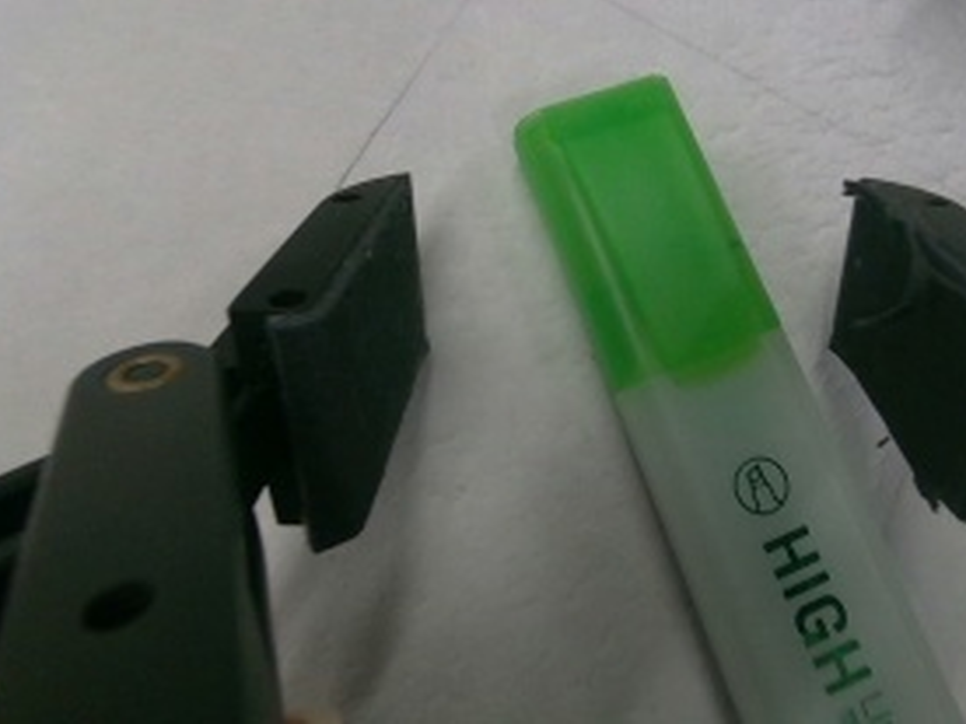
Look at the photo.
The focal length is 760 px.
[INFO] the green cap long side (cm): 4
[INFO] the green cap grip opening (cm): 2
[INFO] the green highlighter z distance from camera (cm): 9
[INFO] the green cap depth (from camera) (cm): 10
